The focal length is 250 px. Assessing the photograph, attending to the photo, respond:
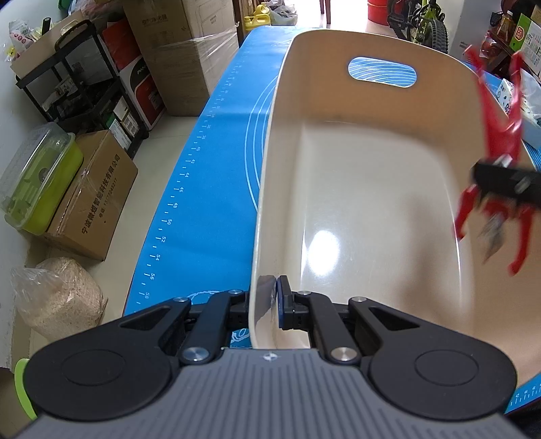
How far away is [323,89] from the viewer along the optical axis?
0.814 ft

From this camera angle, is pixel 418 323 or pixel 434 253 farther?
pixel 434 253

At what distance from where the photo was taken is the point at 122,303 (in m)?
0.631

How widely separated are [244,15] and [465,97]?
1349 millimetres

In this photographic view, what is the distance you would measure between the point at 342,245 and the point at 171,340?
173 mm

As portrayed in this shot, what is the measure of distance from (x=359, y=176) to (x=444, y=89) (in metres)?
0.151

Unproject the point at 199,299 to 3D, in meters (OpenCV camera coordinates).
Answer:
(-0.062, 0.067, 0.202)

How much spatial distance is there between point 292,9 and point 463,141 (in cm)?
163.3

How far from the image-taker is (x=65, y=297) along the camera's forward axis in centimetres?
50.3

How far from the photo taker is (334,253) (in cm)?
21.0

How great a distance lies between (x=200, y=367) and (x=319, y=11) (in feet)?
7.487

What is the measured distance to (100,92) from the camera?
0.659m

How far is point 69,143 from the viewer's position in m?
0.532

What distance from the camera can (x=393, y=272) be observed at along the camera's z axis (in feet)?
0.654

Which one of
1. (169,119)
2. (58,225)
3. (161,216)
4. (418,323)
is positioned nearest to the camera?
(418,323)

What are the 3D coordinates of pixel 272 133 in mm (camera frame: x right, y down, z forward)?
(0, -48, 133)

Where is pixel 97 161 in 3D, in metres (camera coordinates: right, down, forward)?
(-0.544, -0.186, 0.635)

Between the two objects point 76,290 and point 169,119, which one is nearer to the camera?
point 76,290

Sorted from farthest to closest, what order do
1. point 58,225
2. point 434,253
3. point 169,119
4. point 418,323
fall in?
point 169,119 → point 58,225 → point 434,253 → point 418,323

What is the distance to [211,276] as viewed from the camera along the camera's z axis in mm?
211

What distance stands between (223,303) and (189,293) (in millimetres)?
132

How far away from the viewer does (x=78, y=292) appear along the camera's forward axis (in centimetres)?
53.9

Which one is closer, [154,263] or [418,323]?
[418,323]
